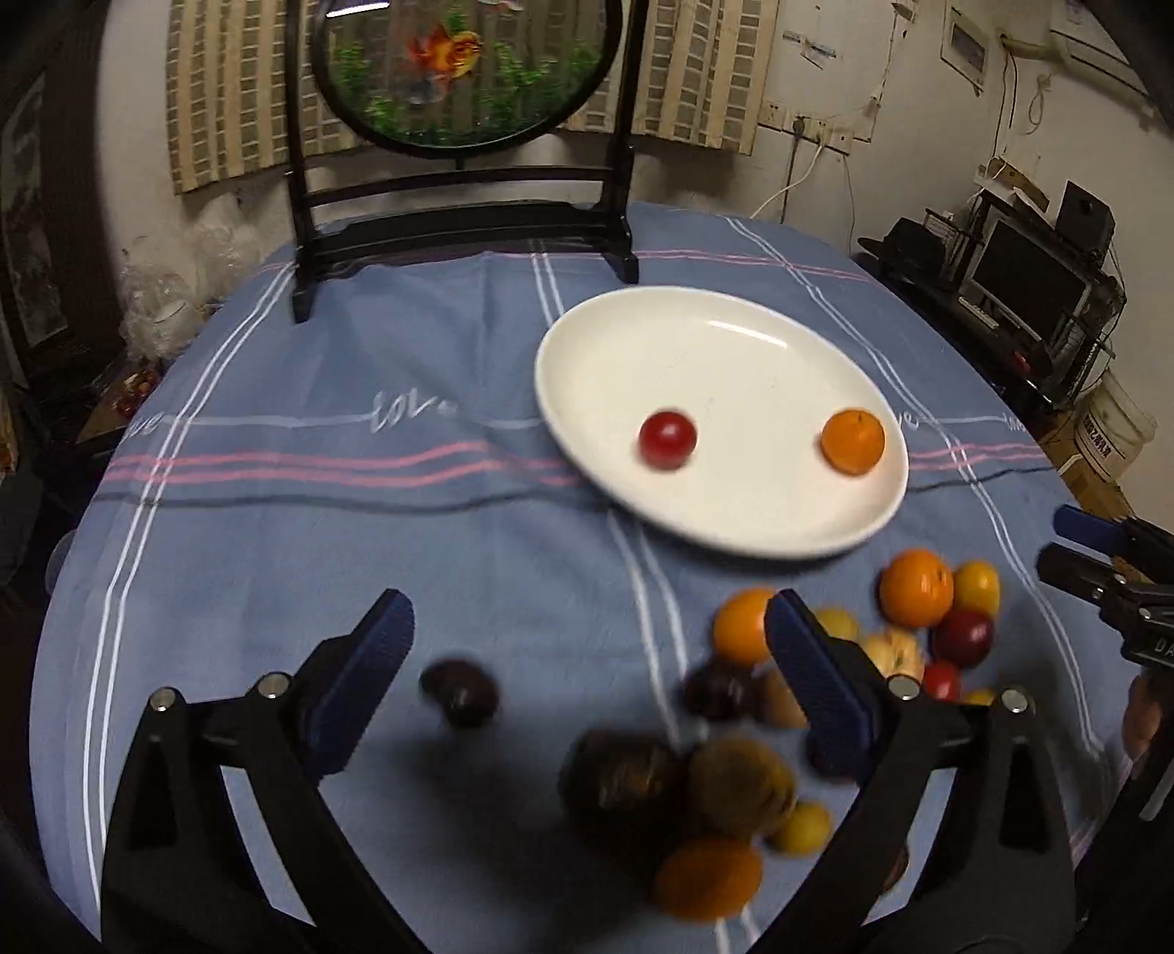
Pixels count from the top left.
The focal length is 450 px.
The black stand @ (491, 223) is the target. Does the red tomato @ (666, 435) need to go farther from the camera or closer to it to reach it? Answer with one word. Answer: farther
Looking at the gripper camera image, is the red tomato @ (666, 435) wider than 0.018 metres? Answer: Yes.
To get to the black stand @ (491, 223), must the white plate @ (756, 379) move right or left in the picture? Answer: left
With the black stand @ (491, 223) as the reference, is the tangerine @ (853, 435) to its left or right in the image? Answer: right
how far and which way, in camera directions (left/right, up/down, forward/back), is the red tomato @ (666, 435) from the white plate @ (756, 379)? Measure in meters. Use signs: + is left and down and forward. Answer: 0.086, 0.050, -0.086
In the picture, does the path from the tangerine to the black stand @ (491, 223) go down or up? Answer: up
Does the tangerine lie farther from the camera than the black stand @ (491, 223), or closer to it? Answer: closer
